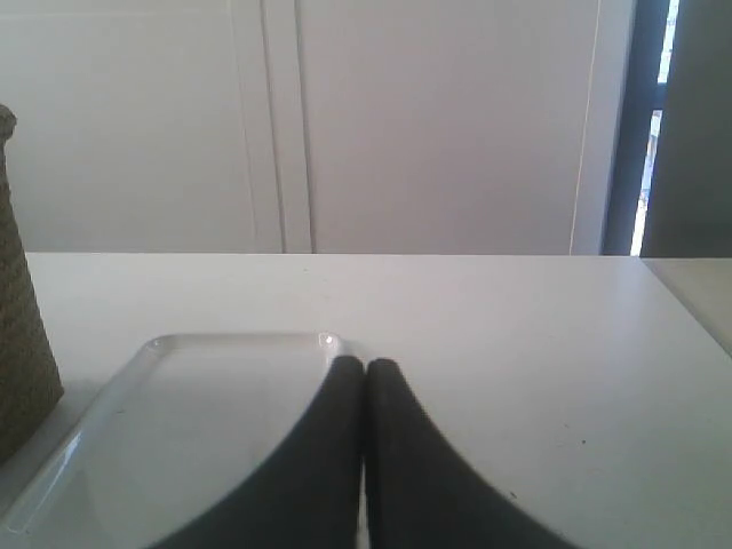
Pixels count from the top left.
- At what distance from the camera does the tray at (195, 424) appear? Reply in plain English.
- Depth: 44.5 centimeters.
- Could you estimate how far the basket at (20, 332) is from the camera? Reply in plain English.
- 39.0 centimeters from the camera.
- How far away does the spot at pixel (496, 244) sit from the point where this was shot? Reply in plain English.
- It's about 92.8 centimeters away.
- Quick one: the spot at pixel (582, 320) nearer the lens than the spot at pixel (185, 69)?
- Yes.
- Need depth of the spot at pixel (428, 28) from the camera. Reply in plain English.
- It's 82.3 centimeters away.
- From the camera's point of view, is the spot at pixel (717, 320) or the spot at pixel (525, 450) farther away? Reply in plain English.
- The spot at pixel (717, 320) is further away.
